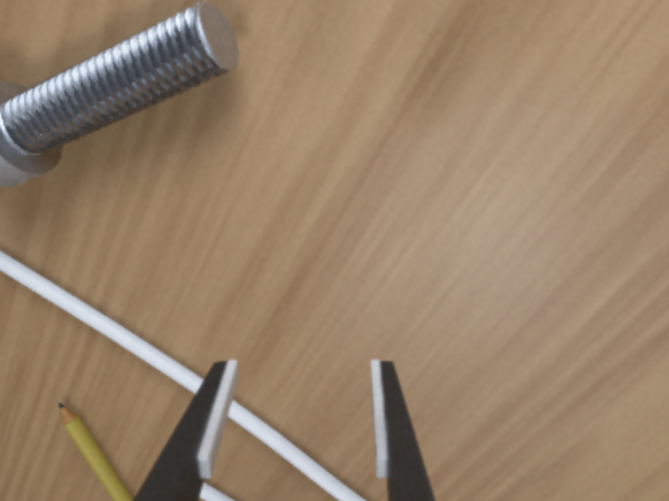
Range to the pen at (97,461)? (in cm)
Estimated at 29.1 cm.

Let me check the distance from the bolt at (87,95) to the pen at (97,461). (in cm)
About 18.0 cm.

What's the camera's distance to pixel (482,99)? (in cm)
Estimated at 18.2 cm.

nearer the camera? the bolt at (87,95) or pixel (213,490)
The bolt at (87,95), by the look of it.

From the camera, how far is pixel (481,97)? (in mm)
About 182 mm.

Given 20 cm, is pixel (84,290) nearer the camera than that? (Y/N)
N.

